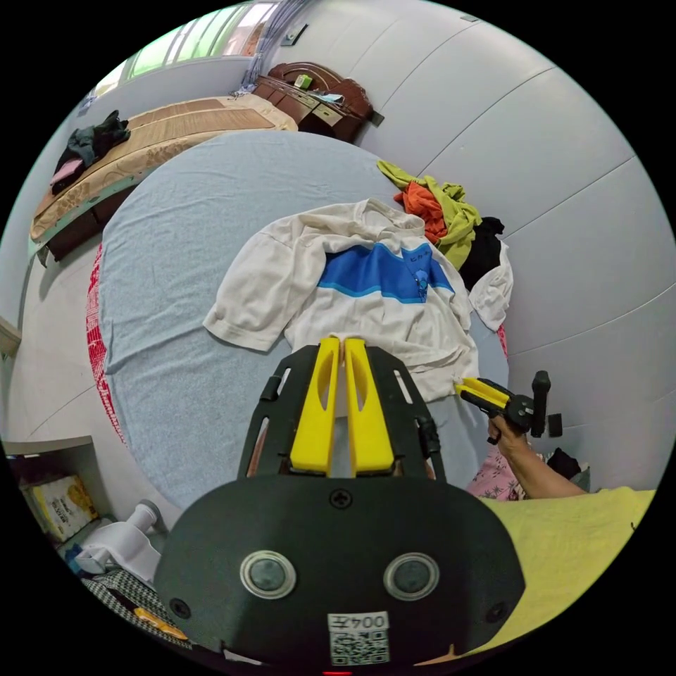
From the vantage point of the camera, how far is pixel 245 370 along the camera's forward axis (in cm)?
24.7

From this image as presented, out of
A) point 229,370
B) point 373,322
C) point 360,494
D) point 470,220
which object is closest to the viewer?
point 360,494

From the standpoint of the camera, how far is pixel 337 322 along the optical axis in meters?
0.304

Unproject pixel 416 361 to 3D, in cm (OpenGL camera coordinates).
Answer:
(15.0, -3.4, -38.2)

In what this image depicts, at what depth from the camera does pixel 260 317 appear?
258 mm

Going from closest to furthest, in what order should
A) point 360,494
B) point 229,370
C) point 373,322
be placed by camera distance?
point 360,494 → point 229,370 → point 373,322

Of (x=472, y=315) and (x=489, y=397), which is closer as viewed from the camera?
(x=489, y=397)

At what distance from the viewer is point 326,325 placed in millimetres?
293

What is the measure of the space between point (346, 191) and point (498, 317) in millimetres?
675

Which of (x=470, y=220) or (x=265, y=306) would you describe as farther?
(x=470, y=220)

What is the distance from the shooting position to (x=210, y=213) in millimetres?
274

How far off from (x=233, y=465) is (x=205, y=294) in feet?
0.779

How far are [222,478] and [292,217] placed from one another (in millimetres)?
436

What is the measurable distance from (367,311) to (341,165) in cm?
56.2

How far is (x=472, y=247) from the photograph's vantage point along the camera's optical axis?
21.58 inches

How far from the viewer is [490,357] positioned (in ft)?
1.855

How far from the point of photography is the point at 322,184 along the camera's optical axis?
1.396 feet

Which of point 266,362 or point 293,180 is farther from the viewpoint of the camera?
point 293,180

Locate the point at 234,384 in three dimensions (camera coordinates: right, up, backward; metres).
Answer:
(-0.141, -0.052, -0.235)

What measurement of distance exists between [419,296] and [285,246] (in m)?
0.290

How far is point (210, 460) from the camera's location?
0.194 metres

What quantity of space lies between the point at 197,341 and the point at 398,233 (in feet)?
1.680

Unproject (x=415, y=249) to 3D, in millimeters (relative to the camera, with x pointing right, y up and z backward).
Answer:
(190, 244, -458)
